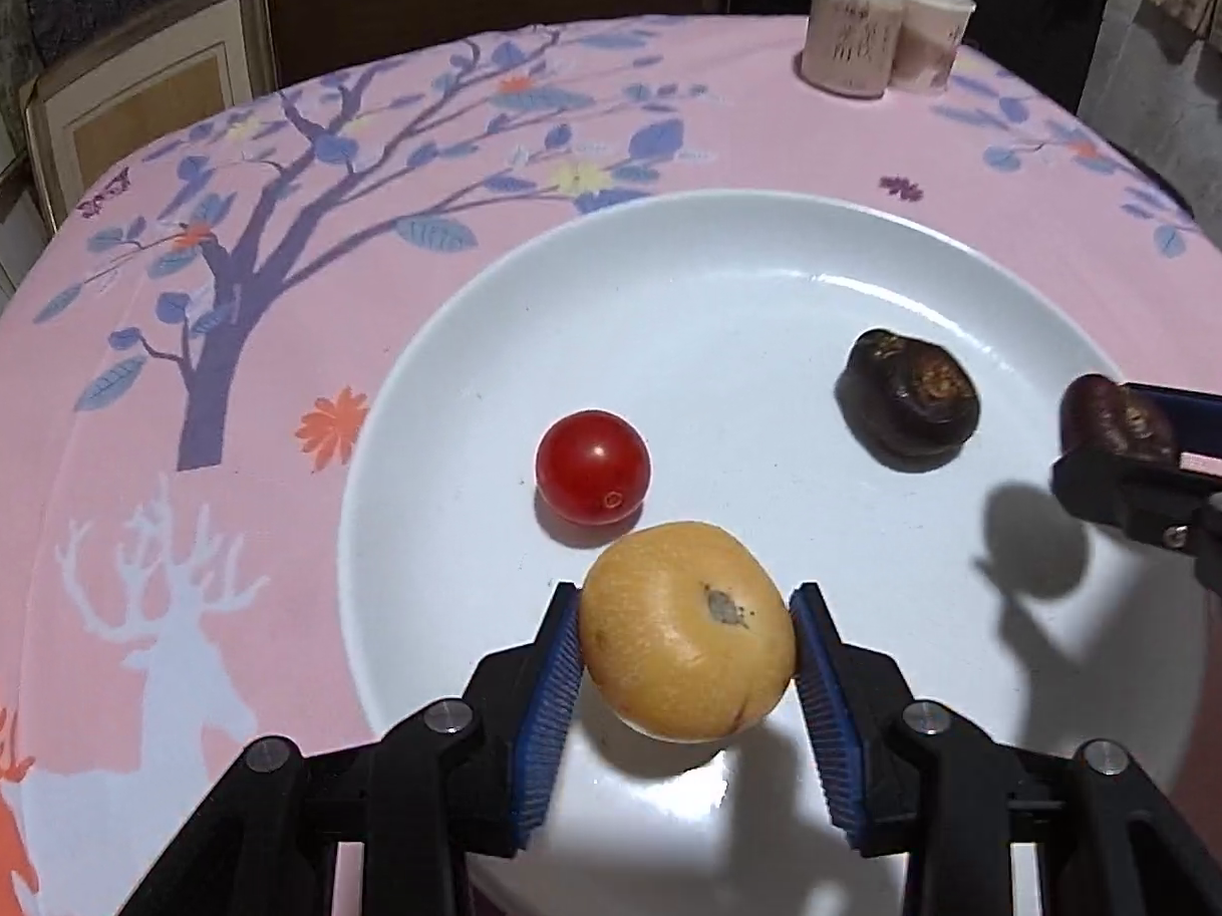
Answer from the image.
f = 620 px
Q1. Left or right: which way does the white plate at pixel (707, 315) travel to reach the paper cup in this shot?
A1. Right.

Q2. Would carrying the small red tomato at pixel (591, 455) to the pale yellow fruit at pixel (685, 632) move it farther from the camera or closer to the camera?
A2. Closer.

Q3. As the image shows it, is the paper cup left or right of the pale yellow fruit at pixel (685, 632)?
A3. Right.

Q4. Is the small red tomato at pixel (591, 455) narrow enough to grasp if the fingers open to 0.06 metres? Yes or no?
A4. Yes.

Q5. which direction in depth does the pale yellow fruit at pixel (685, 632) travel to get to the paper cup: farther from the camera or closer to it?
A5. Farther.

